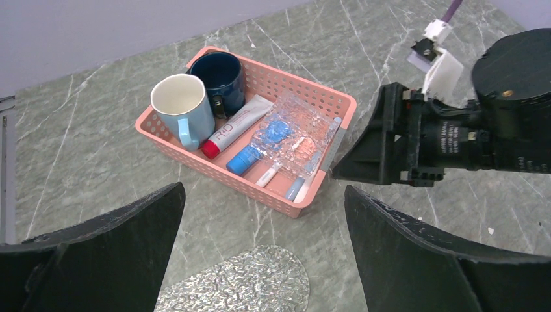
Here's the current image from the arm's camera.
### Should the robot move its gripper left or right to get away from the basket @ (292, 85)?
left

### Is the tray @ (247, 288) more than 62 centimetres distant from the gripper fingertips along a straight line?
no

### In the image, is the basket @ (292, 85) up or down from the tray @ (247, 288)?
up

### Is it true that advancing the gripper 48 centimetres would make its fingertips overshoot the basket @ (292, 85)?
yes

